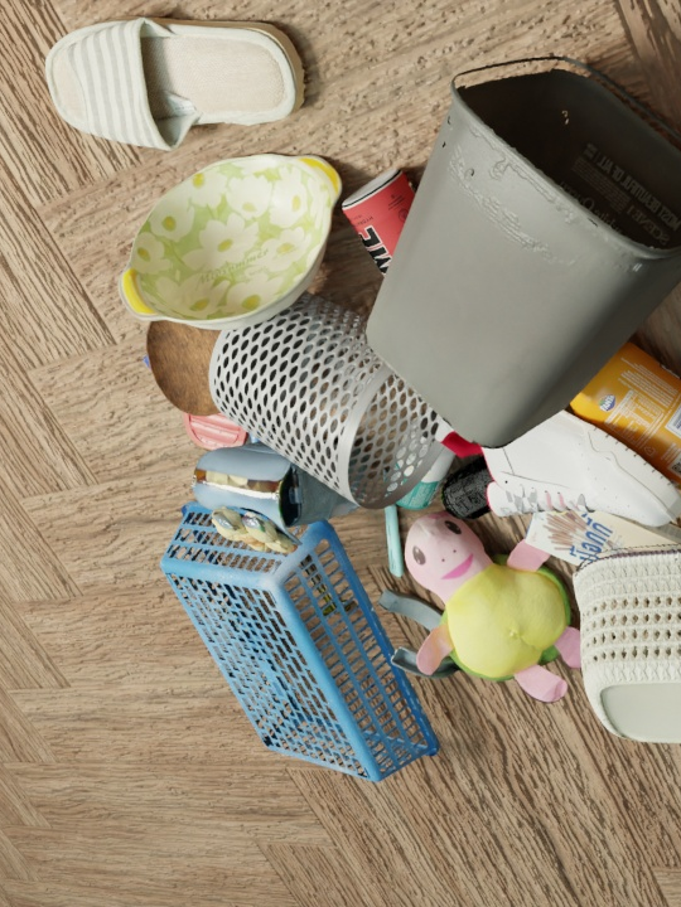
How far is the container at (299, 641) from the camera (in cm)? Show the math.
Edges: (195, 502), (329, 768)
True size across the line of sight ~ 35.0 cm
Size in the image = sqrt((329 - 195)**2 + (768 - 502)**2) = 298 px
Focal length ~ 1160 px
Distance from the camera = focal length * true size / size in the image = 1160 * 35.0 / 298 = 136.2 cm
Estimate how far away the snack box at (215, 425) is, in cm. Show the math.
Edges: (141, 359), (256, 444)
True size across the line of sight ~ 15.4 cm
Size in the image = sqrt((256 - 141)**2 + (444 - 359)**2) = 143 px
Distance from the camera = focal length * true size / size in the image = 1160 * 15.4 / 143 = 124.9 cm
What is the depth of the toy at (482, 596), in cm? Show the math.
Edges: (418, 517), (559, 699)
True size across the line of sight ~ 24.1 cm
Size in the image = sqrt((559 - 418)**2 + (699 - 517)**2) = 230 px
Distance from the camera = focal length * true size / size in the image = 1160 * 24.1 / 230 = 121.5 cm
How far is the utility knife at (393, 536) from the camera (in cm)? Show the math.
Edges: (391, 503), (397, 578)
True size across the line of sight ~ 8.1 cm
Size in the image = sqrt((397 - 391)**2 + (578 - 503)**2) = 75 px
Distance from the camera = focal length * true size / size in the image = 1160 * 8.1 / 75 = 125.3 cm
